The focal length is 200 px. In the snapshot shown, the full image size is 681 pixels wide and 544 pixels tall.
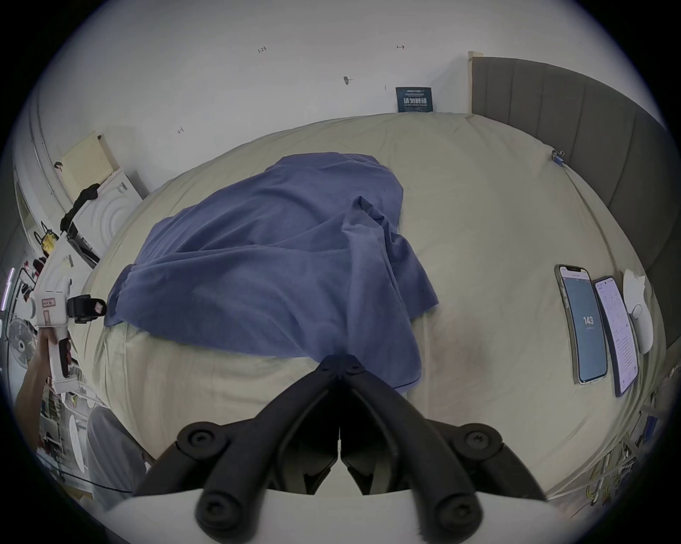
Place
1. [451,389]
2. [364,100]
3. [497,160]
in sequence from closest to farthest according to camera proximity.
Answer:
1. [451,389]
2. [497,160]
3. [364,100]

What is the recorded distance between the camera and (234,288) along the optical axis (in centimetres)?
21.6

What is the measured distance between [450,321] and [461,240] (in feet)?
0.33

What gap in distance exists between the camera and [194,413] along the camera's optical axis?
14.9cm

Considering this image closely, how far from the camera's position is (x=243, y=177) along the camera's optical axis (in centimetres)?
44.1

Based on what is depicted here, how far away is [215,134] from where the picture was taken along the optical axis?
80.3 centimetres

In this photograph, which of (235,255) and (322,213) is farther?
(322,213)

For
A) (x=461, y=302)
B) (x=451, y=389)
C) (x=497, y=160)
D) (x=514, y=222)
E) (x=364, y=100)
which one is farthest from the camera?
(x=364, y=100)

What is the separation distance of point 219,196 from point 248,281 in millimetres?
269

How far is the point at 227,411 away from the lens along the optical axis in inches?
5.85

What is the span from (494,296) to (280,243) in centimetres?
24.4

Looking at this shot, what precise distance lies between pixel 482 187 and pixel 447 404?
30.1 centimetres

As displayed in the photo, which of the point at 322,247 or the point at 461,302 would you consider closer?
the point at 461,302

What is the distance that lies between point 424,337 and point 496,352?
69mm

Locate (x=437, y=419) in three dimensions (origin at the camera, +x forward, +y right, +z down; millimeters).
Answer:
(115, 73, 111)

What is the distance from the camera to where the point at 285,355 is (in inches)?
6.77

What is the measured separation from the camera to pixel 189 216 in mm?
359

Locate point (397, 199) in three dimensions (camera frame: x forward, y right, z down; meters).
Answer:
(0.258, 0.078, -0.100)

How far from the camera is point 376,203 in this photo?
25.4 cm

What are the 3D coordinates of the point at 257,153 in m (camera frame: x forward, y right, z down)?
(0.573, -0.283, -0.405)

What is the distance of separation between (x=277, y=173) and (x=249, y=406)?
1.224 ft

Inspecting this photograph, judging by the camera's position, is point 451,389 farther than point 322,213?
No

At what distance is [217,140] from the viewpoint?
0.83m
